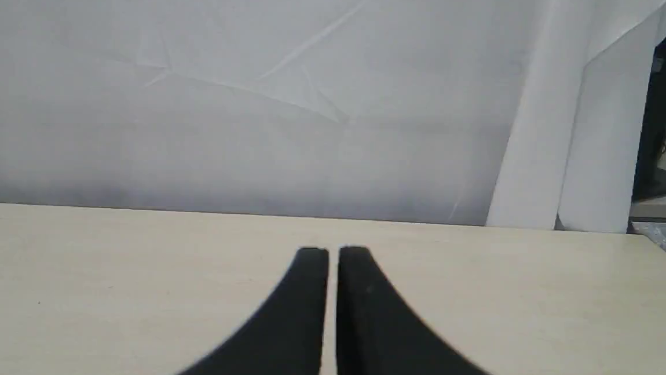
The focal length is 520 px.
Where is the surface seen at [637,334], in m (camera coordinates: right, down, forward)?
(0.294, 0.142, 0.514)

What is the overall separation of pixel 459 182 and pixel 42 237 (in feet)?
1.726

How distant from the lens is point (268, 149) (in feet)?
2.288

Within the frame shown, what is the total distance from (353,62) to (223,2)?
176 mm

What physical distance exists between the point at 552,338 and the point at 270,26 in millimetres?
466

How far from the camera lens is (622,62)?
64.1 cm

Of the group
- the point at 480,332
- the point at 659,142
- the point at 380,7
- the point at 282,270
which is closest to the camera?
the point at 480,332

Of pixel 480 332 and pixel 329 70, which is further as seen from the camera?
pixel 329 70

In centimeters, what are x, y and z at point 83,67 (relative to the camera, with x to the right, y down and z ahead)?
(-31.6, -15.2, 64.9)

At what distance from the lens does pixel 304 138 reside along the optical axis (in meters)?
0.694

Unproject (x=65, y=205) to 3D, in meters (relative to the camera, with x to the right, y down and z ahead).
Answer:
(-0.371, 0.025, 0.718)

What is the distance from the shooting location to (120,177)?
70.4cm

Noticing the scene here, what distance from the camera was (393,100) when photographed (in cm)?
67.8

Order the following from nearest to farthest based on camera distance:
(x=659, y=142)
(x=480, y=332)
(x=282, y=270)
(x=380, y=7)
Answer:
1. (x=480, y=332)
2. (x=282, y=270)
3. (x=380, y=7)
4. (x=659, y=142)

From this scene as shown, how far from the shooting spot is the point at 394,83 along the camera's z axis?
0.670 meters

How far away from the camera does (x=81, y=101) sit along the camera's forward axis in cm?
66.5

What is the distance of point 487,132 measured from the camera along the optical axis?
69.7cm

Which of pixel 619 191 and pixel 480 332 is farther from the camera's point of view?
pixel 619 191

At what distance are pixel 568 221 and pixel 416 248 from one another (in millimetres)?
242

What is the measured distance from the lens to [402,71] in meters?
0.664

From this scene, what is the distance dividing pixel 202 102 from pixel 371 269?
2.000ft

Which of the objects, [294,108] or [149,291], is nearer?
[149,291]

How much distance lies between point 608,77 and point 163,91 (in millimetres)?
562
